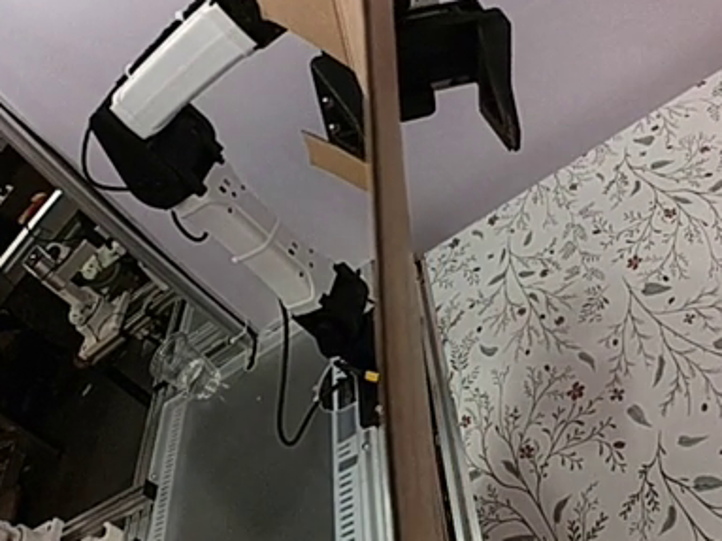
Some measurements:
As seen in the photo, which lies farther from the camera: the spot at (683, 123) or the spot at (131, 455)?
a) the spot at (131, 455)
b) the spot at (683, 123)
a) the spot at (131, 455)
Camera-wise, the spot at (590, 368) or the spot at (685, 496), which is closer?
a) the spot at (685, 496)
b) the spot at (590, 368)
a) the spot at (685, 496)
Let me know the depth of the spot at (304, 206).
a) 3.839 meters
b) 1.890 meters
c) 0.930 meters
c) 0.930 meters
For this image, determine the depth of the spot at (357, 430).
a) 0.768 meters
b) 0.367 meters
a) 0.768 meters
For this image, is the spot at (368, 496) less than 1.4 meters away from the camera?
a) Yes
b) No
a) Yes
